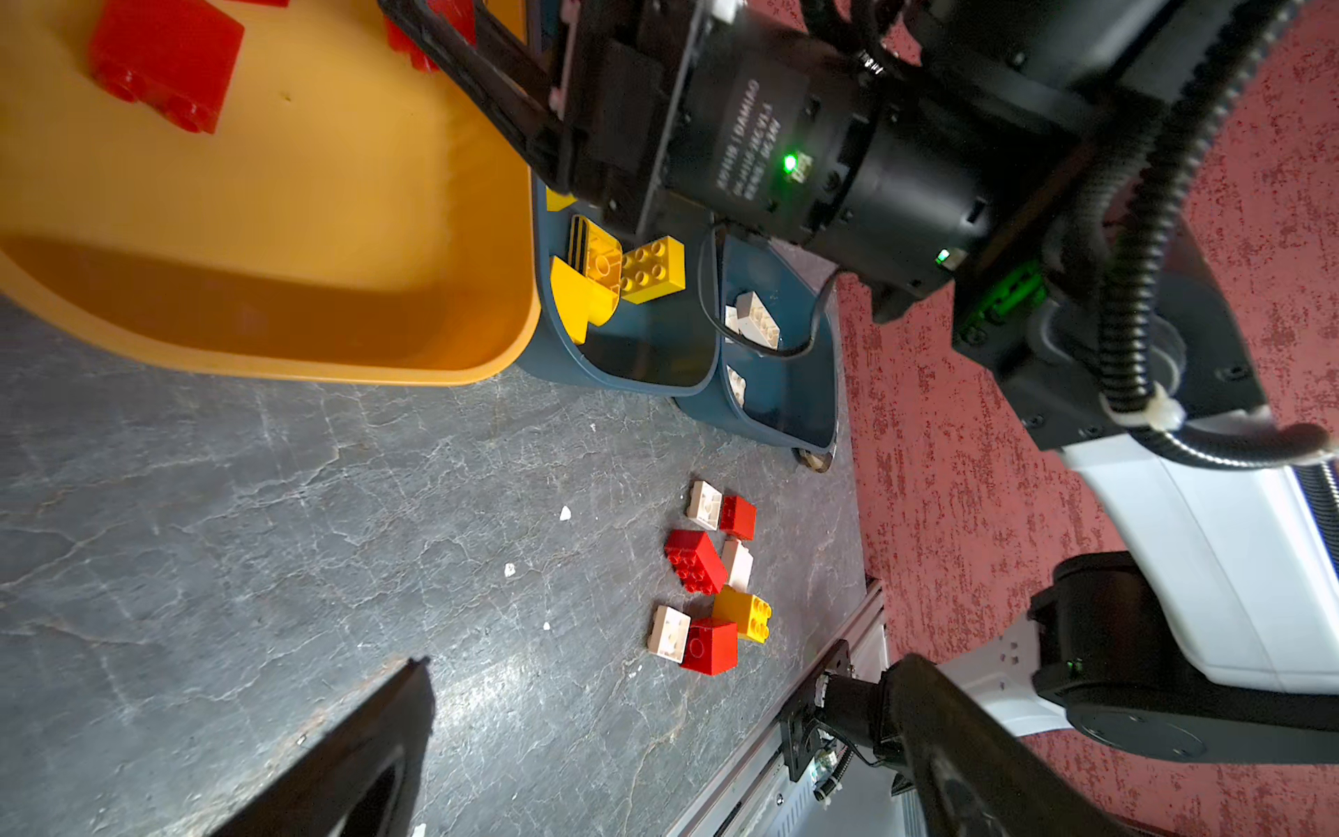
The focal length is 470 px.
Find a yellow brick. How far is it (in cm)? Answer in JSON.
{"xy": [741, 608], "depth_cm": 41.1}
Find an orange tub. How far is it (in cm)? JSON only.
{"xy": [314, 242], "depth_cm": 20.7}
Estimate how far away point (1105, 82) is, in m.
0.11
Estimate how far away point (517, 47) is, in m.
0.17
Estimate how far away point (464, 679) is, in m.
0.24
